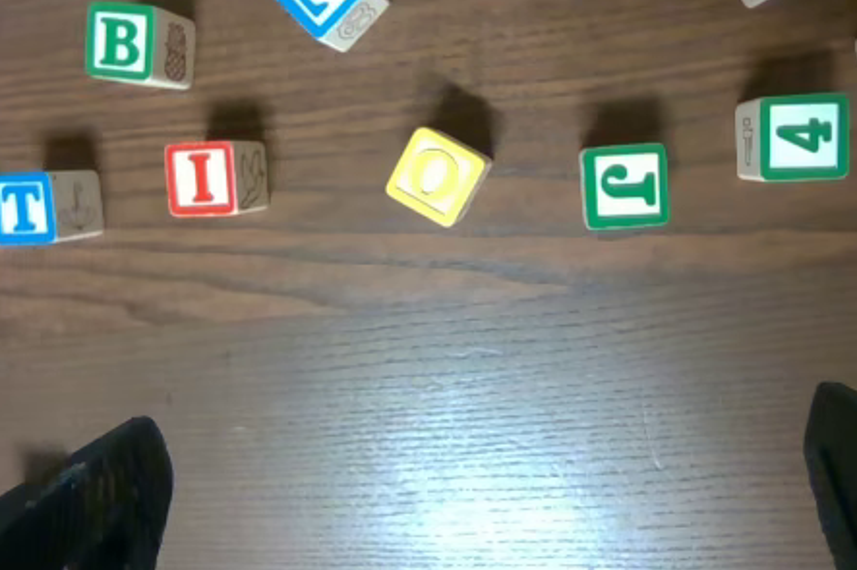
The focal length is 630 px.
If you measured straight from the green-faced cube at pixel (x=794, y=136) to the yellow-faced cube at pixel (x=442, y=169) with a ruler, what would you get?
5.0 in

the yellow-faced cube at pixel (x=442, y=169) how wide
1.2 in

